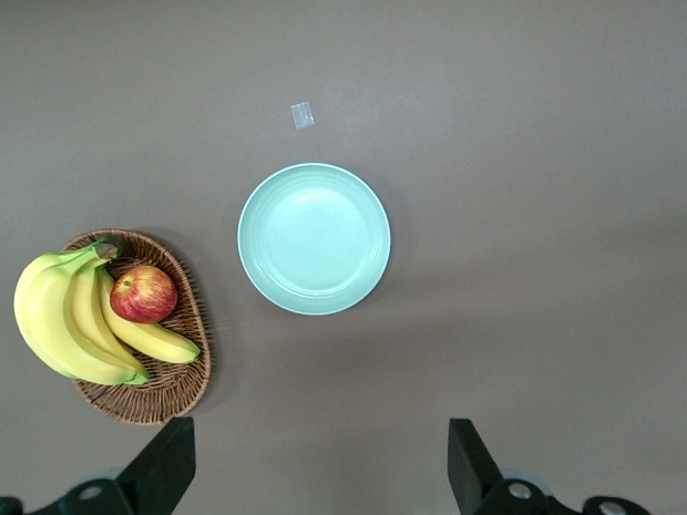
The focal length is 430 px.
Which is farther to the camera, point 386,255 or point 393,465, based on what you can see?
point 393,465

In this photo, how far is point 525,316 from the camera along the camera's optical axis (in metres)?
0.580

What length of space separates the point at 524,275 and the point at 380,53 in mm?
343

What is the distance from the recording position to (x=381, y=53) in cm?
53.8

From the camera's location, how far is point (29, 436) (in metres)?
0.654

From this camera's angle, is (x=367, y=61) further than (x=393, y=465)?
No

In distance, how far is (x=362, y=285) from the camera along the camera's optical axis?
565 mm

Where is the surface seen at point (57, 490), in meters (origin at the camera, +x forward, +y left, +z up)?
(0.667, 0.447, -0.364)

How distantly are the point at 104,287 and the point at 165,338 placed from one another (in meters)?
0.103

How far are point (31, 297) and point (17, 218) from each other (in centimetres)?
17.4

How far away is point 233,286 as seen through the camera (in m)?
0.598

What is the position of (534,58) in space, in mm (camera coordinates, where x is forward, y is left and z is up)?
(528, -237, 247)

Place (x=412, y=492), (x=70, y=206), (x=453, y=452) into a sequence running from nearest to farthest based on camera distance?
(x=453, y=452) → (x=70, y=206) → (x=412, y=492)

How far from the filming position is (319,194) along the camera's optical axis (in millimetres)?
565

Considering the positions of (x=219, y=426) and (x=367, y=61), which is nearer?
(x=367, y=61)

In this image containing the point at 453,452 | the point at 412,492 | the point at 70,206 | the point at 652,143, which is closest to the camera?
the point at 453,452

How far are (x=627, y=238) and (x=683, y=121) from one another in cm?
15.7

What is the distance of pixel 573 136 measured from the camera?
54.0cm

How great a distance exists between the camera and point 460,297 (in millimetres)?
581

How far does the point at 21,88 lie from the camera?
571 mm

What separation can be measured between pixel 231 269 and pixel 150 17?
0.336m

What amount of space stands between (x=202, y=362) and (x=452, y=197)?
16.05 inches

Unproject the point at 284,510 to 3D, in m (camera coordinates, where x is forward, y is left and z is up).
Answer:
(0.652, 0.091, -0.389)
